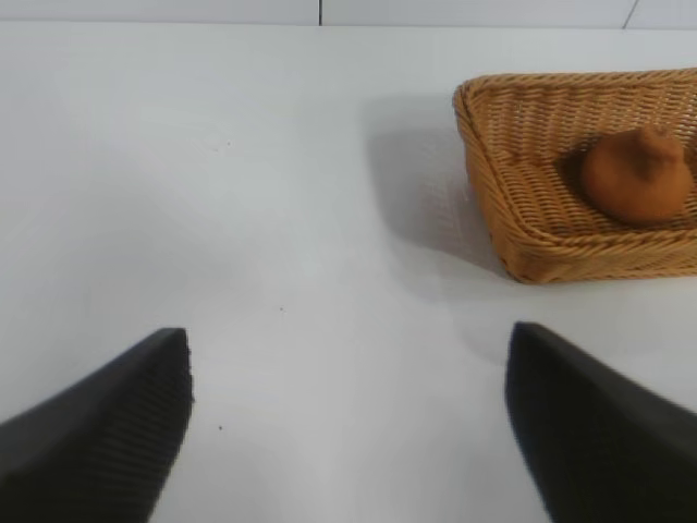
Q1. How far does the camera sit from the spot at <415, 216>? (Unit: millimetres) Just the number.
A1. 495

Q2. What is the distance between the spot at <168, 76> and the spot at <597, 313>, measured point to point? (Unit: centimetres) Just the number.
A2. 47.0

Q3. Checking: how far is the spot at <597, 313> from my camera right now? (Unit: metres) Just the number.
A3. 0.445

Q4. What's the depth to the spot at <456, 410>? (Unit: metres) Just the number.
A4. 0.386

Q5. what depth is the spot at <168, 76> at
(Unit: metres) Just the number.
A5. 0.588

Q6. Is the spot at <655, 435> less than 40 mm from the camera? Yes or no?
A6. no

